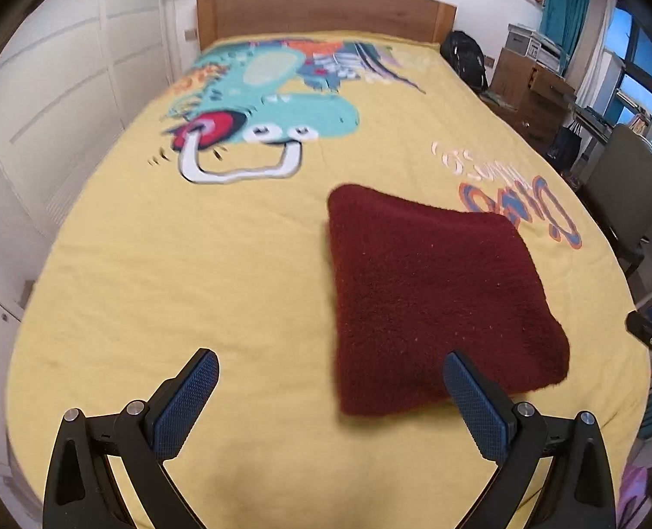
Looking through the camera, point (462, 317) is about 21.9 centimeters away.
The estimated distance from point (498, 101) to point (451, 65) is 41.1 centimeters.
The distance of point (407, 438) from point (389, 142) is about 52.4 centimeters.
Measured from the camera, point (451, 65) is 113.1 centimeters away.
Going straight from point (522, 120) to point (462, 317) covers 185.9 centimeters.
